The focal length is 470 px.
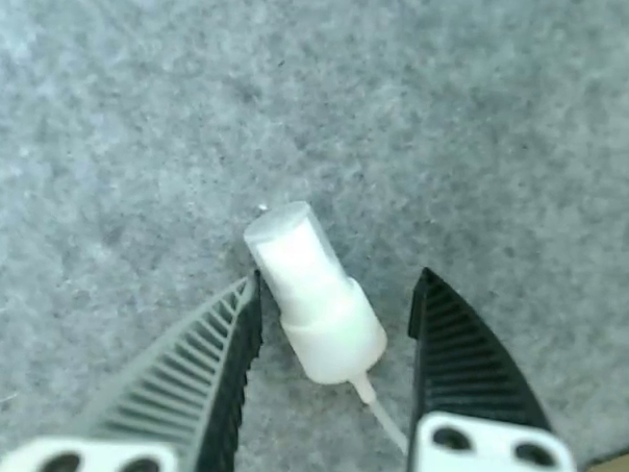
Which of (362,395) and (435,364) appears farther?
(362,395)

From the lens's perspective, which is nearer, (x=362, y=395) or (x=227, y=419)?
(x=227, y=419)

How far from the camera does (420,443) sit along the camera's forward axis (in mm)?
73

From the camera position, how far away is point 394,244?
130mm

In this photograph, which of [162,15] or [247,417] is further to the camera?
[247,417]

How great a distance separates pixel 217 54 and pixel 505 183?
0.273 ft

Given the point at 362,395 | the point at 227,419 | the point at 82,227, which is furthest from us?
the point at 362,395

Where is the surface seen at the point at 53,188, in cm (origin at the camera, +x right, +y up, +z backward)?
(-6.4, 1.2, -11.5)

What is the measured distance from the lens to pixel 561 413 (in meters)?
0.154

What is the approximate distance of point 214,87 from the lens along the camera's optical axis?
114mm

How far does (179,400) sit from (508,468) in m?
0.056

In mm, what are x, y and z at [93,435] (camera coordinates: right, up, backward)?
(-36, -33, -77)

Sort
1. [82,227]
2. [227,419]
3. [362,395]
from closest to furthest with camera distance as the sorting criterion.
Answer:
1. [227,419]
2. [82,227]
3. [362,395]

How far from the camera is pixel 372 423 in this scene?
145mm

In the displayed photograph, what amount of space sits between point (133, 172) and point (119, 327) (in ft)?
0.140

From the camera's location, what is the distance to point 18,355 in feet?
0.411

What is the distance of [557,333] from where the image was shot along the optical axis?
14.5 cm

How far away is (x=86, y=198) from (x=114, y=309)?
0.100ft

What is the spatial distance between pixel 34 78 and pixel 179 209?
0.044 m

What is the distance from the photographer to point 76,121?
11.2 centimetres

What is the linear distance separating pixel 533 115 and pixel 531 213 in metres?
0.027

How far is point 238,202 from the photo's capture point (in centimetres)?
12.2

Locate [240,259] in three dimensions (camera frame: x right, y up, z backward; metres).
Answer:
(-0.020, -0.006, -0.126)
